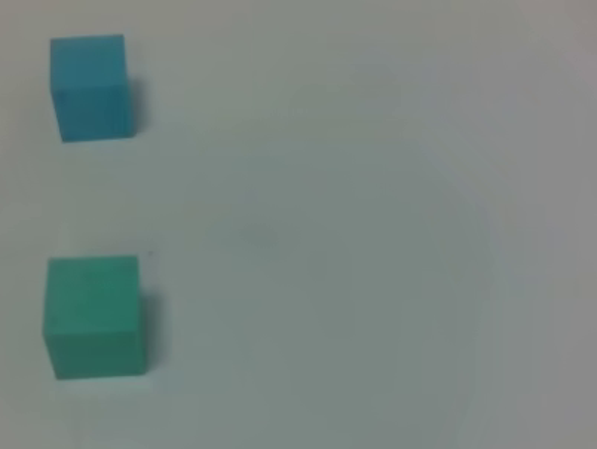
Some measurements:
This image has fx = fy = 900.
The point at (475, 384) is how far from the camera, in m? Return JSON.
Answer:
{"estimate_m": 0.419}
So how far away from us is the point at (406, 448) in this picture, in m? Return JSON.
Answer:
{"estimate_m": 0.393}
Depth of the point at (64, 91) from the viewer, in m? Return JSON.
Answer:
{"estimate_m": 0.470}
